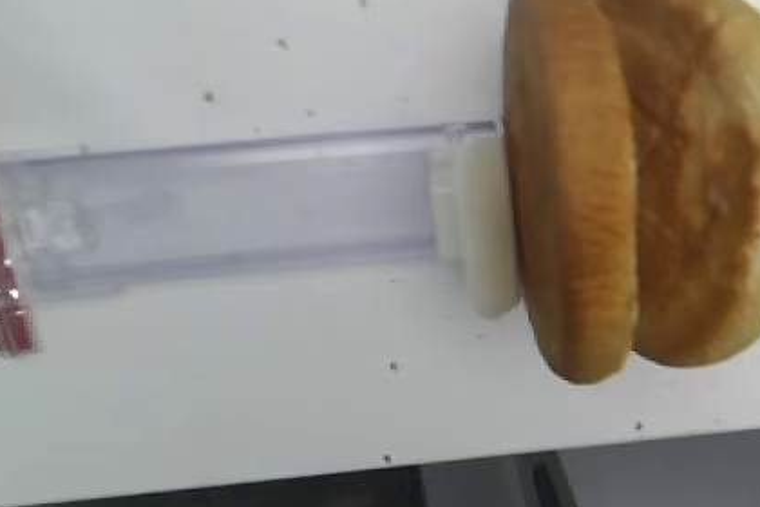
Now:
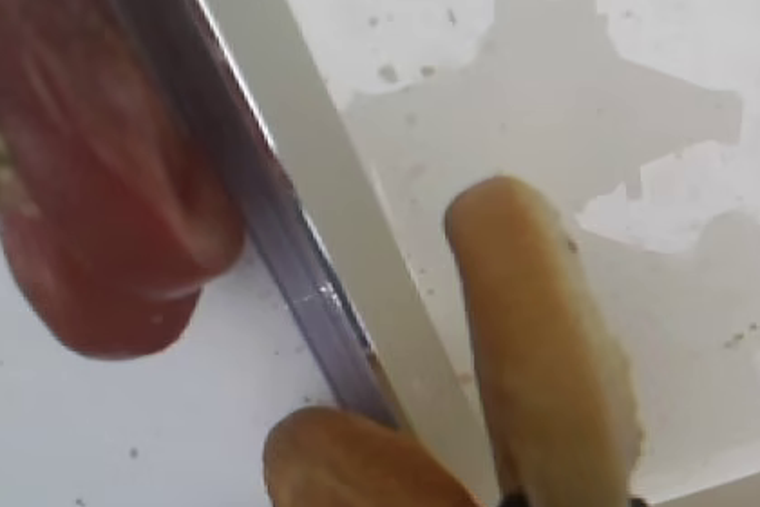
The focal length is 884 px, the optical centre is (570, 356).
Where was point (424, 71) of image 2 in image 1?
out of view
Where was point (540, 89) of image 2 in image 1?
out of view
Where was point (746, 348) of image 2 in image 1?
out of view
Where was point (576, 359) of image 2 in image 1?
moved
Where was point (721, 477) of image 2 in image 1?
out of view
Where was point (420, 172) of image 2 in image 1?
out of view
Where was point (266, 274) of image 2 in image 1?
out of view
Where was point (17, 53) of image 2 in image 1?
out of view
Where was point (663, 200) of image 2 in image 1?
out of view
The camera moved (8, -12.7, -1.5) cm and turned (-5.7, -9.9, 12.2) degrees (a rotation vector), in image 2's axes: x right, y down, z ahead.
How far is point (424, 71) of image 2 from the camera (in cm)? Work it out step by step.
Match in image 1: out of view, so can't triangulate
Estimated depth ≈ 19.2 cm
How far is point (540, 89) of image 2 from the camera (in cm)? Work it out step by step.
Match in image 1: out of view, so can't triangulate
Estimated depth ≈ 19.4 cm
